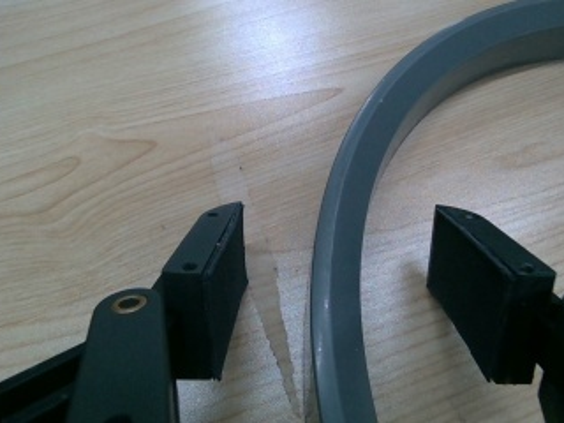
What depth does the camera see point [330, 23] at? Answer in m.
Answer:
0.169
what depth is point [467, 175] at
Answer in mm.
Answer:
124
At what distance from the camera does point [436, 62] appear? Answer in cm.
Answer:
12.8
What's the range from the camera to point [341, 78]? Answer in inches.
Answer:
5.9
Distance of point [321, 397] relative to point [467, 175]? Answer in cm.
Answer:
8.9
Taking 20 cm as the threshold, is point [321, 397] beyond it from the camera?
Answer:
Nope.
